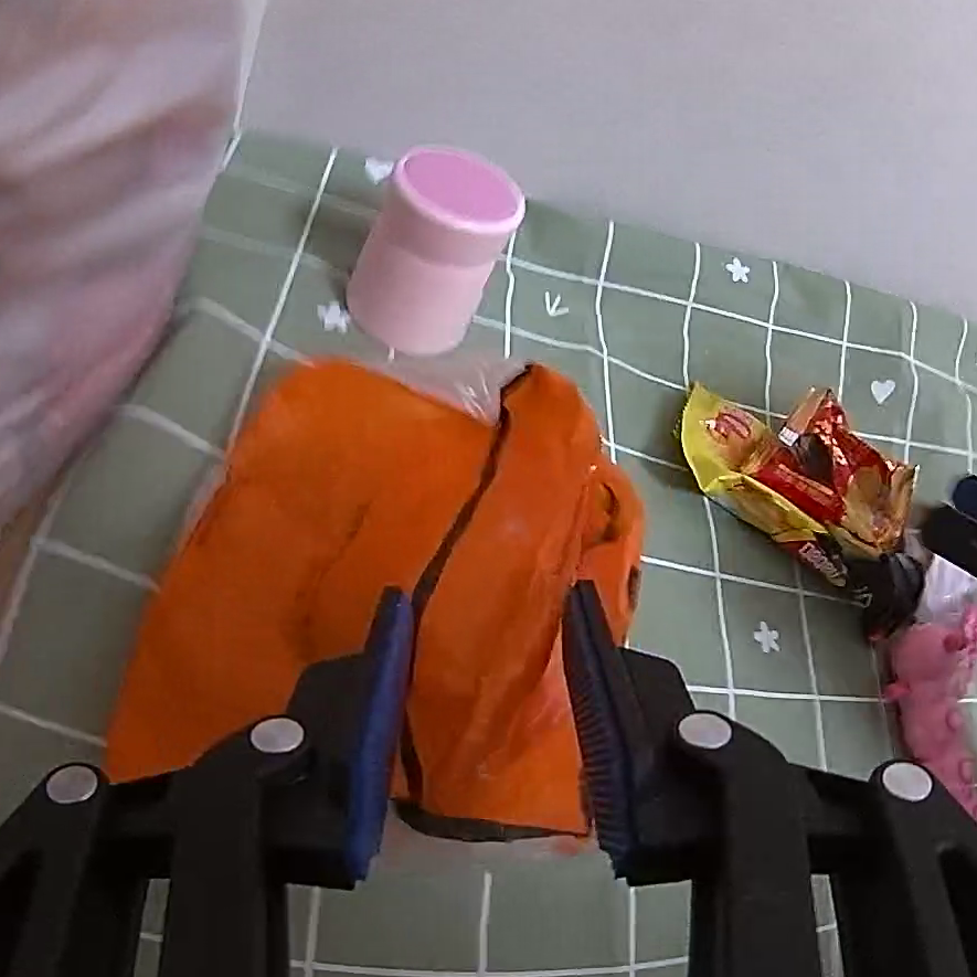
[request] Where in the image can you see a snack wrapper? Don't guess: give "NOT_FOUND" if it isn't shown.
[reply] x=798, y=468
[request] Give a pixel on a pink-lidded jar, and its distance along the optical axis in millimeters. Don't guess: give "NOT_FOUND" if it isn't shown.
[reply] x=434, y=261, 249 mm
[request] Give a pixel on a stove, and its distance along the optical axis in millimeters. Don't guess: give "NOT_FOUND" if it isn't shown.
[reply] NOT_FOUND
